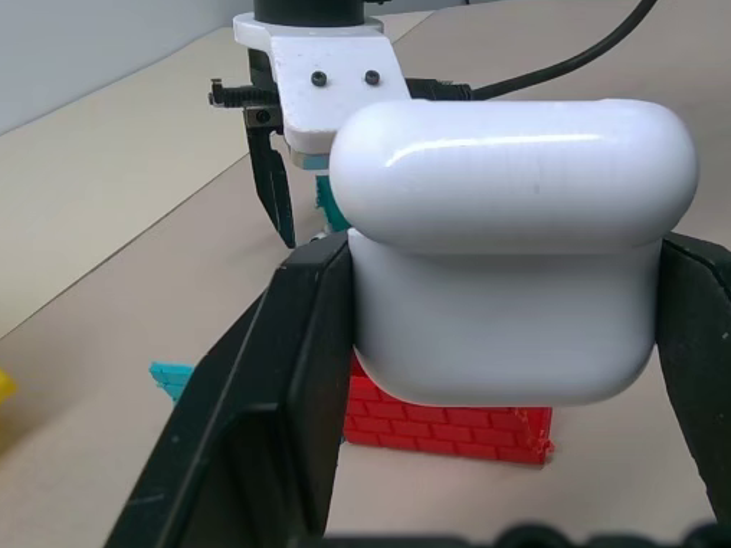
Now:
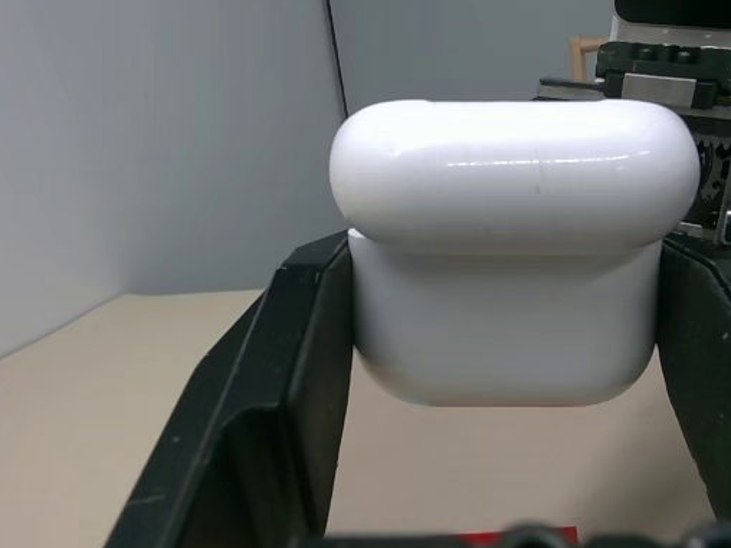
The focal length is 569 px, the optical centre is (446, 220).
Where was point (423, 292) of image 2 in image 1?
moved
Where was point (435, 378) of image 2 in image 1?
moved
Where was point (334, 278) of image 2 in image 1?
on the gripper
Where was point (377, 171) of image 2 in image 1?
moved
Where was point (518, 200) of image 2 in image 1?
moved
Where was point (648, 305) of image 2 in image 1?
on the gripper
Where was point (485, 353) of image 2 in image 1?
moved
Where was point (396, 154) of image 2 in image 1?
moved
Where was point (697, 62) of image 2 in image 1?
out of view
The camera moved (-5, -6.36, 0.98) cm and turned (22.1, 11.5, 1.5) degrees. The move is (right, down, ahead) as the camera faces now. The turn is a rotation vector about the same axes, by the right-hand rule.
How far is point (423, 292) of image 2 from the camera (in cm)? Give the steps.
In image 1: it moved, so can't triangulate
Depth by eye ≈ 8.6 cm
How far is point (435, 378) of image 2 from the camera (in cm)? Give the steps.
In image 1: it moved, so can't triangulate
Depth by eye ≈ 9.0 cm
